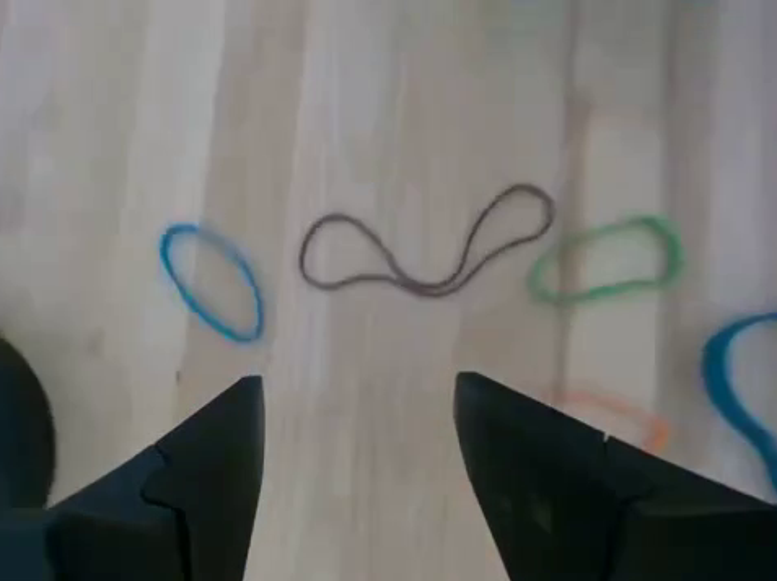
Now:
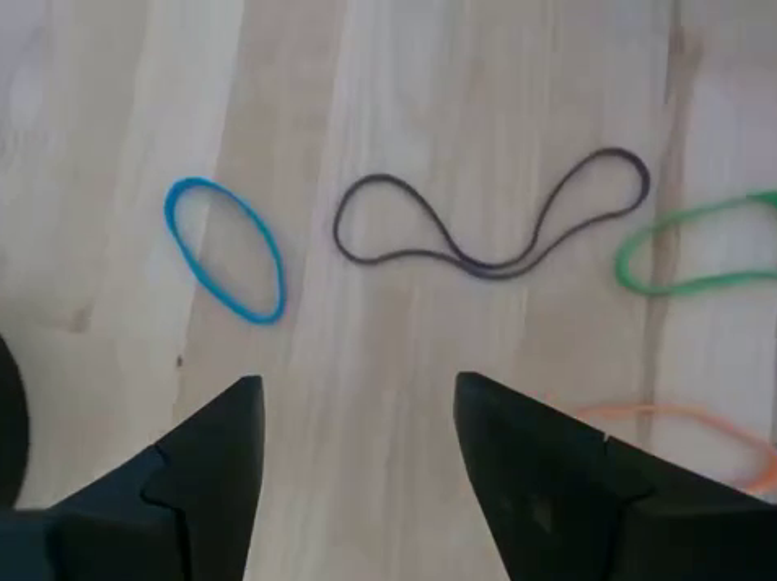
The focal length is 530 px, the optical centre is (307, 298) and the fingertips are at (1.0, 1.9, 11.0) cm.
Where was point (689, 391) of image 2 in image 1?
[592, 379]
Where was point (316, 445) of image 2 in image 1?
[294, 441]
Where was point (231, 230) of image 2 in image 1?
[215, 265]
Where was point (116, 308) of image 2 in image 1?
[123, 334]
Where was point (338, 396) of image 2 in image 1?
[309, 400]
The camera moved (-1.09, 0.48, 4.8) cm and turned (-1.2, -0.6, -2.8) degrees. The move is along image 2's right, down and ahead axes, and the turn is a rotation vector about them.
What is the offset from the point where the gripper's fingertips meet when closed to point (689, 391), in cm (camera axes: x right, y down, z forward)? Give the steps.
Match in image 1: (592, 379)
Lens distortion: small
Corrected for the turn = (592, 379) rotated by (1.2, 0.6, 2.8) degrees = (594, 382)
Parallax in x = 594 - 689 = -95 px
Pixels from centre = 594 - 307 = 287 px
Depth = (focal length * move right - pixels from centre * move ahead) / parallax = (530 * (-1.09) - 287 * 4.8) / (-95) = (-577.7 - 1377.6) / (-95) = -1955.3 / (-95) = 20.6 cm
Right of the camera: about 15.1 cm
Down from the camera: about 3.7 cm
Offset = (right, down, depth) - fingertips = (15.1, 3.7, 20.6) - (1.0, 1.9, 11.0) = (14.1, 1.8, 9.6) cm
Between the fingers? no
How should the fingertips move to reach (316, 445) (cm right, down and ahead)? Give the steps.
Match in image 1: (294, 441)
Lens distortion: small
Corrected for the turn = (294, 441) rotated by (1.2, 0.6, 2.8) degrees = (293, 428)
Parallax in x = 293 - 316 = -23 px
Pixels from centre = 293 - 307 = -14 px
Depth = (focal length * move right - pixels from centre * move ahead) / parallax = (530 * (-1.09) - (-14) * 4.8) / (-23) = (-577.7 - (-67.2)) / (-23) = -510.5 / (-23) = 22.2 cm
Right of the camera = (x - centre x) * depth / focal length = (316 - 307) * 22.2 / 530 = 0.4 cm
Down from the camera = (y - centre y) * depth / focal length = (445 - 298) * 22.2 / 530 = 6.2 cm
Offset = (right, down, depth) - fingertips = (0.4, 6.2, 22.2) - (1.0, 1.9, 11.0) = (-0.6, 4.3, 11.2) cm
Between the fingers? no
